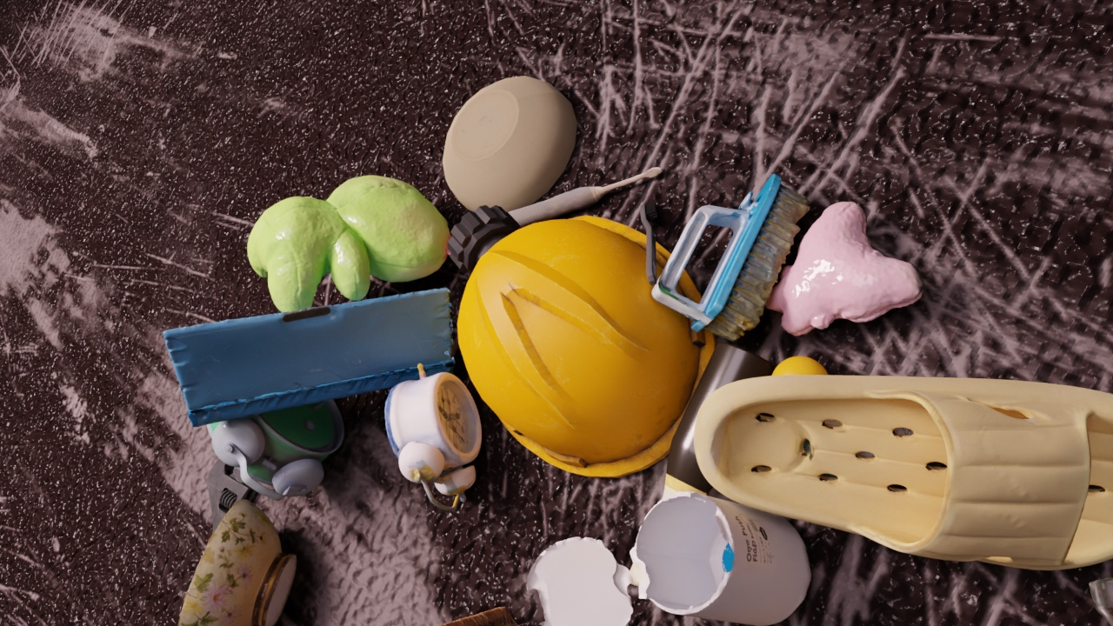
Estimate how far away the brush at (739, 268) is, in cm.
59.5
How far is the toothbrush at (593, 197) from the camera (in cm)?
74.3
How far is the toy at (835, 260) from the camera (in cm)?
56.8
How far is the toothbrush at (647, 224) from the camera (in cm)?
62.9
